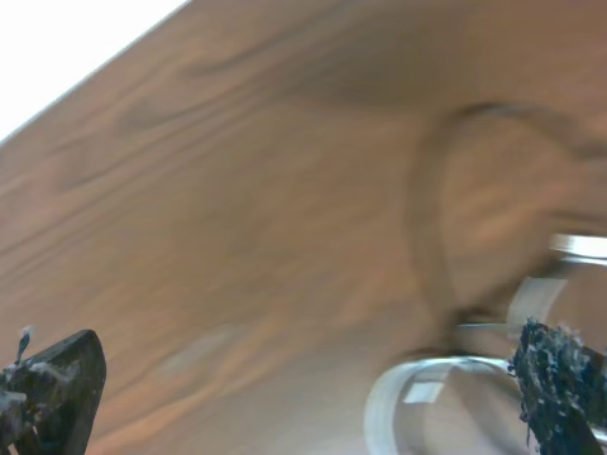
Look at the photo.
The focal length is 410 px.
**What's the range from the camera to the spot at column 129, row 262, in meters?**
Depth: 0.39 m.

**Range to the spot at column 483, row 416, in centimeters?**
Estimated at 29 cm.

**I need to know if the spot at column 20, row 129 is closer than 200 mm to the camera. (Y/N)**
N

